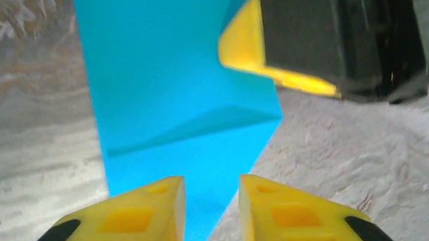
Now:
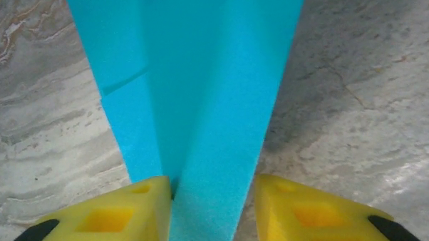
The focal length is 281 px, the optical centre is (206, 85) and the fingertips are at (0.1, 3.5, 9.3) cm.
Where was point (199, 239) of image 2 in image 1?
out of view
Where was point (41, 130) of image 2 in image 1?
[19, 176]
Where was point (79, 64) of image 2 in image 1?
[74, 125]
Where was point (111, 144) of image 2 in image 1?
[91, 192]
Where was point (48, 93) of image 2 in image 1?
[35, 143]
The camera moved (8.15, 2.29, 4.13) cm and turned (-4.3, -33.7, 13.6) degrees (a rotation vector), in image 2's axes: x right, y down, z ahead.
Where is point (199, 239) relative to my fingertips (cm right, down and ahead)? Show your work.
Same point in image 1: out of view, so can't triangulate
Depth ≈ 9.5 cm
Right of the camera = (x - centre x) * depth / focal length = (199 - 206) * 9.5 / 281 = -0.2 cm
Down from the camera = (y - centre y) * depth / focal length = (239 - 85) * 9.5 / 281 = 5.2 cm
From the fingertips = (right, down, depth) - fingertips = (-0.2, 5.2, 9.5) - (0.1, 3.5, 9.3) = (-0.3, 1.7, 0.2) cm
Would closing now pinch that exact spot? maybe
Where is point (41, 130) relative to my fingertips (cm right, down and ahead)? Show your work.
Same point in image 1: (19, 176)
Lens distortion: small
Corrected for the turn = (19, 176) rotated by (4.3, 33.7, -13.6) degrees = (225, 157)
Shift in x = 225 - 41 = 184 px
Pixels from centre = 225 - 206 = 19 px
Depth = (focal length * move right - pixels from centre * move ahead) / shift = (281 * 8.15 - 19 * 4.13) / 184 = (2290.15 - 78.47) / 184 = 2211.68 / 184 = 12.0 cm
Right of the camera = (x - centre x) * depth / focal length = (41 - 206) * 12.0 / 281 = -7.0 cm
Down from the camera = (y - centre y) * depth / focal length = (130 - 85) * 12.0 / 281 = 1.9 cm
From the fingertips = (right, down, depth) - fingertips = (-7.0, 1.9, 12.0) - (0.1, 3.5, 9.3) = (-7.1, -1.6, 2.7) cm
Would closing now pinch that exact spot? no
